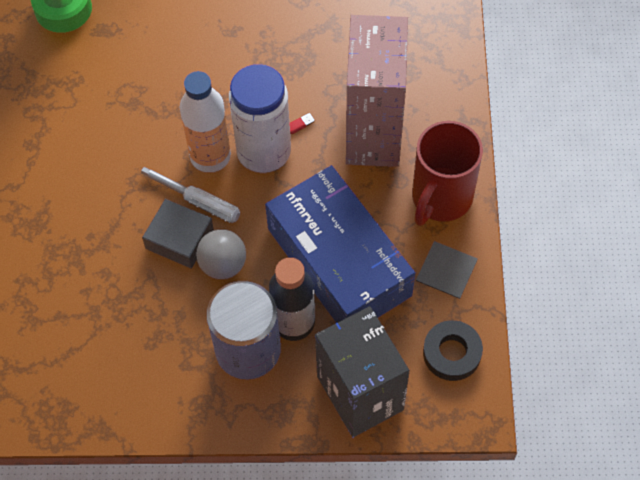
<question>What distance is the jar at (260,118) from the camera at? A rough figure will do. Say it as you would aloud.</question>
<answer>One hundred forty-two centimetres</answer>
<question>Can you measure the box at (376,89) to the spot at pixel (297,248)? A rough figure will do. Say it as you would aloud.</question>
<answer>Twenty centimetres</answer>
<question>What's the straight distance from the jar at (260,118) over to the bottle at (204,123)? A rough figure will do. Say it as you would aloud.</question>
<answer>Seven centimetres</answer>
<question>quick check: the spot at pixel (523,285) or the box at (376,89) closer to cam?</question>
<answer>The box at (376,89)</answer>
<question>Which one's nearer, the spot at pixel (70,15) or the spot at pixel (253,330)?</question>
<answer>The spot at pixel (253,330)</answer>
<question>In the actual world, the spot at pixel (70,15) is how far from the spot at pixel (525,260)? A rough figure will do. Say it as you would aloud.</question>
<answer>Ninety-four centimetres</answer>
